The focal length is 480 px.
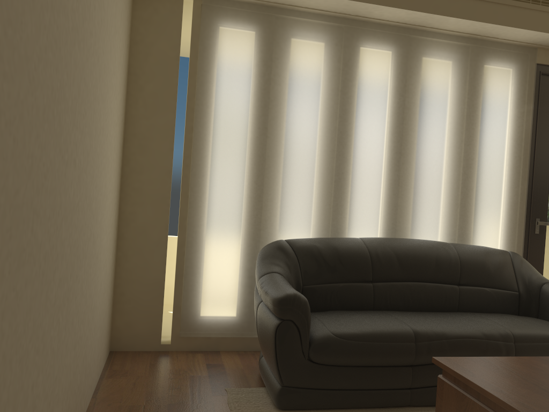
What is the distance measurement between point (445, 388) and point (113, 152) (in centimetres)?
218

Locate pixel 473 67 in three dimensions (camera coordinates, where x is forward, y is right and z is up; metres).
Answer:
(3.92, 1.64, 1.14)

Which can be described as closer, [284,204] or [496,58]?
[284,204]

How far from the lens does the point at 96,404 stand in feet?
8.28

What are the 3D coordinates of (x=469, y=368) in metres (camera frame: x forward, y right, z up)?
(2.02, 0.83, -0.69)

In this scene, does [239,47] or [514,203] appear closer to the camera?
[239,47]

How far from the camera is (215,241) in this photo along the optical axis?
3.50m

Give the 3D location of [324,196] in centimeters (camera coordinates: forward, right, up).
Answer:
(367, 39, 8)

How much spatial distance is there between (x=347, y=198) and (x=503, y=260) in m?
1.27

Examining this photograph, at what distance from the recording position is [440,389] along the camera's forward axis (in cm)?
210

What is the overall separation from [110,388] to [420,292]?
212cm

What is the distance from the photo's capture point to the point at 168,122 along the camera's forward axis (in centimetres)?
343

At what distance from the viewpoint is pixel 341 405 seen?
2.64 metres

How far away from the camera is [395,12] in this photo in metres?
3.53

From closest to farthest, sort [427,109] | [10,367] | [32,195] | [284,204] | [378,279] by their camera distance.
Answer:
[10,367]
[32,195]
[378,279]
[284,204]
[427,109]

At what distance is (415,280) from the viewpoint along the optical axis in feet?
11.1

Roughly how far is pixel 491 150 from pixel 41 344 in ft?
12.1

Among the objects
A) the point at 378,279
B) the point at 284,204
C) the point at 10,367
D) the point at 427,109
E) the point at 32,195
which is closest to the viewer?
the point at 10,367

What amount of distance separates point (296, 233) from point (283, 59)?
4.31ft

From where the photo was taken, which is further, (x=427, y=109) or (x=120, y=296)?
(x=427, y=109)

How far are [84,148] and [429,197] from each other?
9.20ft

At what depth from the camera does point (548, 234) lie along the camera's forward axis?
419 cm

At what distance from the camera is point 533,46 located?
4019 mm
